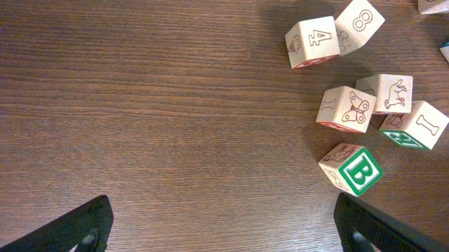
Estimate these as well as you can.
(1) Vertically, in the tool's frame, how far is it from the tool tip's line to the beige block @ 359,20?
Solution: Up: 0.069 metres
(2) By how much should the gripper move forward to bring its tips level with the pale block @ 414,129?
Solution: 0.094 metres
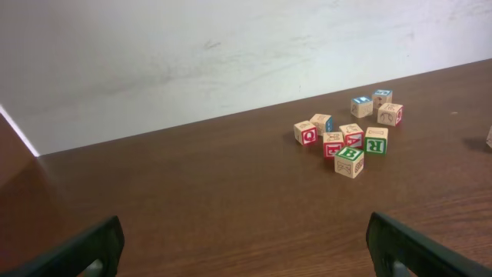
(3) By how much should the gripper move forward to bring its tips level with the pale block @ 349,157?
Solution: 0.228 metres
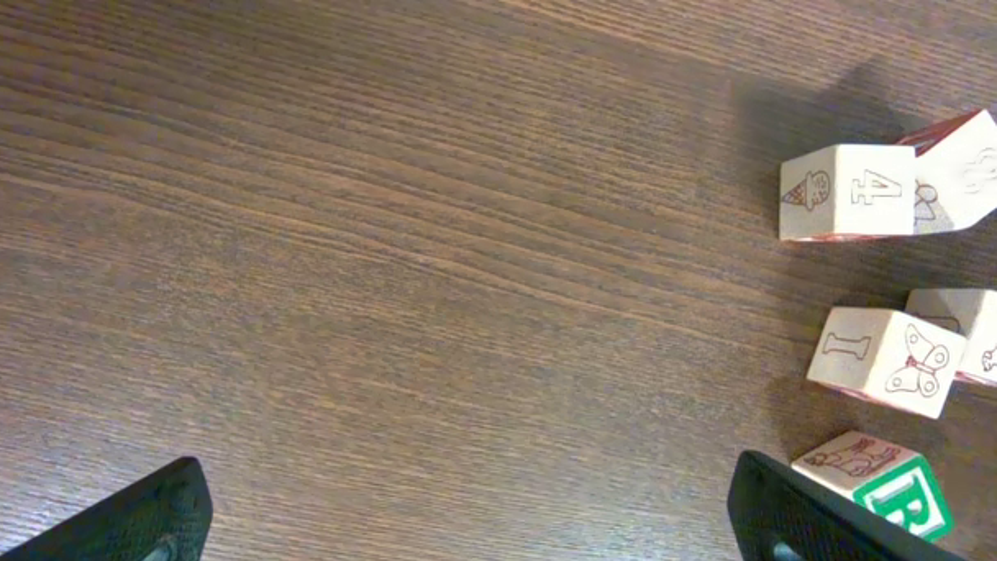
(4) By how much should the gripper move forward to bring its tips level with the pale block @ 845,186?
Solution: 0.105 metres
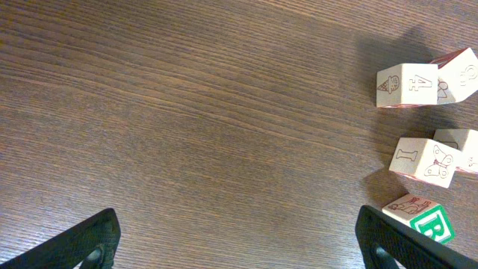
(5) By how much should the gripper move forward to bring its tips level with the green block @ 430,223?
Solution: 0.063 metres
